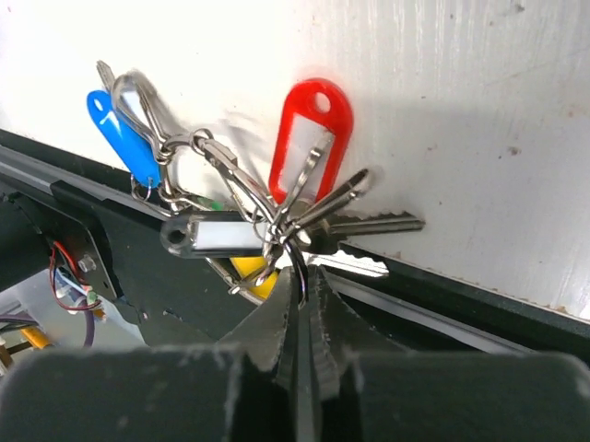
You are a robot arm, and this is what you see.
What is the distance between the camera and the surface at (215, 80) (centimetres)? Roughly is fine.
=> 14 centimetres
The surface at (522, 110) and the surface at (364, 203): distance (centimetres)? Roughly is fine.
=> 5 centimetres
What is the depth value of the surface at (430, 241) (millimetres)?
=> 113 millimetres
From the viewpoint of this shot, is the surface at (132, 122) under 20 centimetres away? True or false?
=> True
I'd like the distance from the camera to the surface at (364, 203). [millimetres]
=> 122 millimetres
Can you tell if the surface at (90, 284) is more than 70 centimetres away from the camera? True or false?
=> False
